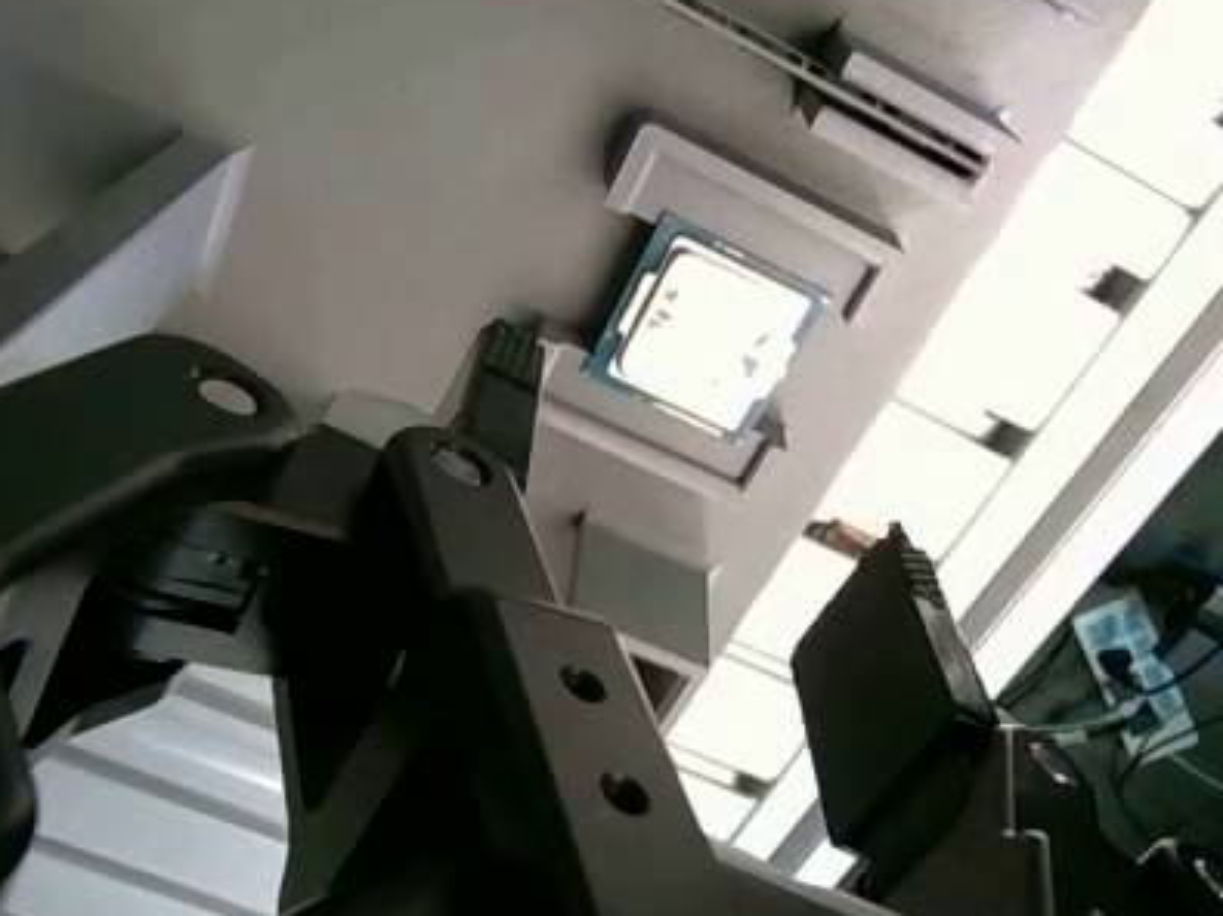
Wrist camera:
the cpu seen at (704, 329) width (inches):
1.4
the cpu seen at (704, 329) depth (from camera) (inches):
9.6
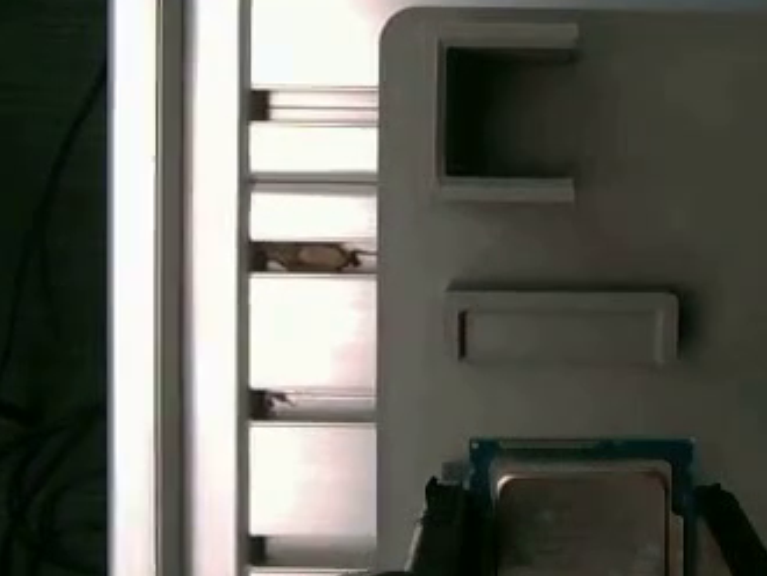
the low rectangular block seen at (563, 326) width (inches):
0.7
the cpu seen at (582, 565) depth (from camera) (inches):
5.8
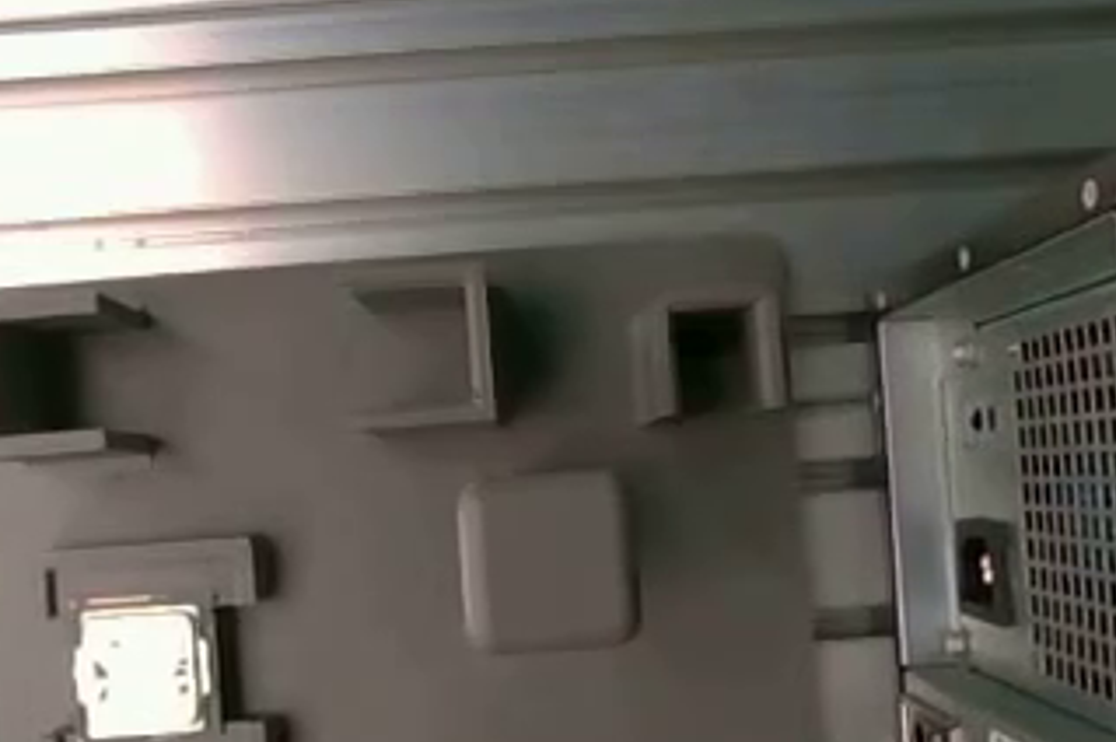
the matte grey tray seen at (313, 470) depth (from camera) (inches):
14.4
